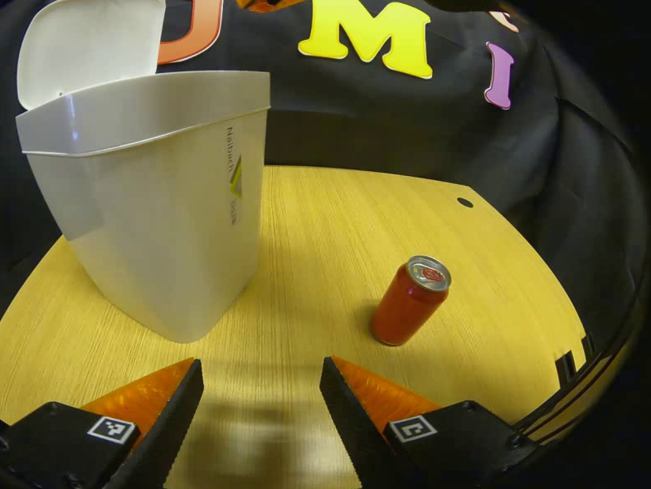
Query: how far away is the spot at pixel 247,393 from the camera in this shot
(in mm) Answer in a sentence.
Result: The z-distance from the camera to the spot at pixel 247,393 is 216mm.
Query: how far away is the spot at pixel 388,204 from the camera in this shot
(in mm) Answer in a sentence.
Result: The z-distance from the camera to the spot at pixel 388,204 is 595mm.
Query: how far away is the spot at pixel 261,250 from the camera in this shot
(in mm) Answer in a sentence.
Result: The z-distance from the camera to the spot at pixel 261,250 is 399mm.
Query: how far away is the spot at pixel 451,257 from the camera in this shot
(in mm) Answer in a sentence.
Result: The z-distance from the camera to the spot at pixel 451,257 is 469mm.
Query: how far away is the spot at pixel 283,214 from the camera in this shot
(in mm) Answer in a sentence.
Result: The z-distance from the camera to the spot at pixel 283,214 is 492mm.
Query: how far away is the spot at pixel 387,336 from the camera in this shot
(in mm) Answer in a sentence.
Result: The z-distance from the camera to the spot at pixel 387,336 is 288mm.
